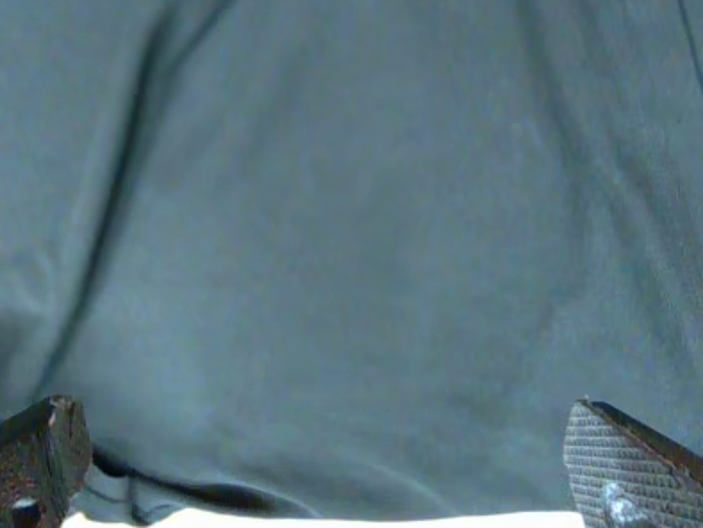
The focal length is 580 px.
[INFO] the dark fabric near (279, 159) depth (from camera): 10.4 inches
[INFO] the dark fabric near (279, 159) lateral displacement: 0.9 inches left
